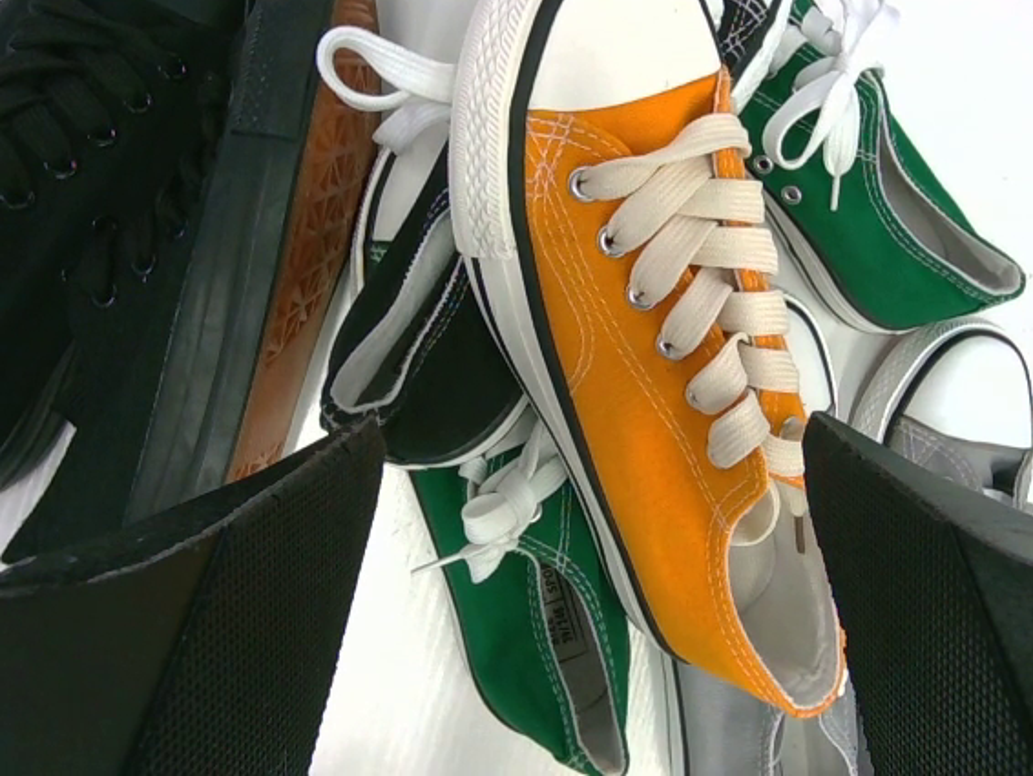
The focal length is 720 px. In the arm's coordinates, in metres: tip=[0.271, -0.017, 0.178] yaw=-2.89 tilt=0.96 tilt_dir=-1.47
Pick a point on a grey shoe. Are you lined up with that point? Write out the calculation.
Grey shoe: at (968, 411)
Going straight down, the gripper lands at: (538, 419)
Offset right in the image ≈ 0.198 m
Offset up in the image ≈ -0.002 m
Image right, in the arm's axes = (cos(yaw), sin(yaw)) = (cos(-2.89), sin(-2.89)) = (-0.969, -0.249)
Image up, in the arm's axes = (-sin(yaw), cos(yaw)) = (0.249, -0.969)
Move = offset right * image right + offset up * image up = 0.198 * (-0.969, -0.249) + (-0.002) * (0.249, -0.969) = (-0.192, -0.047) m
Target = tip + move = (0.271, -0.017) + (-0.192, -0.047) = (0.079, -0.064) m
Length of the move = sqrt((-0.192)^2 + (-0.047)^2) = 0.198 m
Lined up (within 0.02 m)? 0.198 >= 0.02, so no
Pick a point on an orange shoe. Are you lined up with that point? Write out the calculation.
Orange shoe: at (667, 356)
Going straight down, the gripper lands at: (538, 419)
Offset right in the image ≈ 0.032 m
Offset up in the image ≈ 0.017 m
Image right, in the arm's axes = (cos(yaw), sin(yaw)) = (cos(-2.89), sin(-2.89)) = (-0.969, -0.249)
Image up, in the arm's axes = (-sin(yaw), cos(yaw)) = (0.249, -0.969)
Move = offset right * image right + offset up * image up = 0.032 * (-0.969, -0.249) + 0.017 * (0.249, -0.969) = (-0.027, -0.024) m
Target = tip + move = (0.271, -0.017) + (-0.027, -0.024) = (0.244, -0.041) m
Length of the move = sqrt((-0.027)^2 + (-0.024)^2) = 0.036 m
Lined up (within 0.02 m)? 0.036 >= 0.02, so no
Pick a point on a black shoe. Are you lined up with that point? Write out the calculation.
Black shoe: at (110, 174)
Going straight down, the gripper lands at: (538, 419)
Offset right in the image ≈ -0.139 m
Offset up in the image ≈ 0.082 m
Image right, in the arm's axes = (cos(yaw), sin(yaw)) = (cos(-2.89), sin(-2.89)) = (-0.969, -0.249)
Image up, in the arm's axes = (-sin(yaw), cos(yaw)) = (0.249, -0.969)
Move = offset right * image right + offset up * image up = -0.139 * (-0.969, -0.249) + 0.082 * (0.249, -0.969) = (0.155, -0.045) m
Target = tip + move = (0.271, -0.017) + (0.155, -0.045) = (0.426, -0.062) m
Length of the move = sqrt(0.155^2 + (-0.045)^2) = 0.161 m
Lined up (within 0.02 m)? 0.161 >= 0.02, so no
